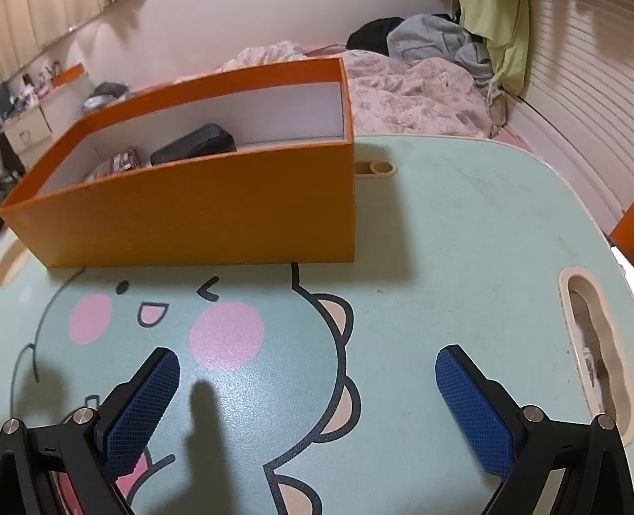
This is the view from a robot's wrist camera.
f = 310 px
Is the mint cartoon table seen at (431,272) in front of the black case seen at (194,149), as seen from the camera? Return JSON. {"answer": true}
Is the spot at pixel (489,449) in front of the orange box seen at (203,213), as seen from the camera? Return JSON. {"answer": true}
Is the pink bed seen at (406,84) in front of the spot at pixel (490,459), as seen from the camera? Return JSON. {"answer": false}
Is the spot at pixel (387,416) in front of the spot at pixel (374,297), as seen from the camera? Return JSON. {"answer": true}
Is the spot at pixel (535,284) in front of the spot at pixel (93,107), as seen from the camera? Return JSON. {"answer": true}
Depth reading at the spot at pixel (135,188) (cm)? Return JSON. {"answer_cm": 11.2}
